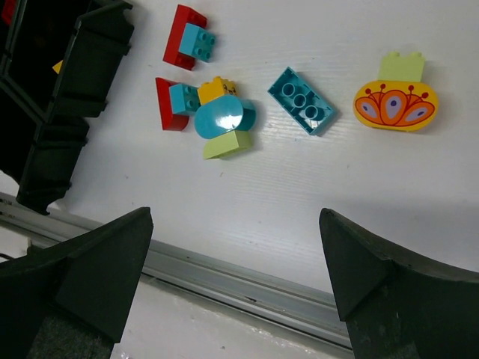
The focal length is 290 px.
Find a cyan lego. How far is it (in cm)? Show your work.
Position in the image: (293, 93)
Opposite edges: (277, 80), (326, 125)
Span in the image = √((326 − 277)² + (125 − 80)²) = 67 px
True span ≈ 6.7 cm
Depth = focal length × true span ÷ span in the image = 290 × 6.7 ÷ 67 = 29.0 cm
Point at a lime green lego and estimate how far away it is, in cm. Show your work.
Position in the image: (398, 67)
Opposite edges: (400, 80), (402, 56)
Span in the image = √((402 − 400)² + (80 − 56)²) = 24 px
True span ≈ 1.9 cm
Depth = focal length × true span ÷ span in the image = 290 × 1.9 ÷ 24 = 23.0 cm
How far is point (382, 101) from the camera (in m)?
0.241
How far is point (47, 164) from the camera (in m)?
0.430
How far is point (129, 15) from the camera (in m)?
0.397
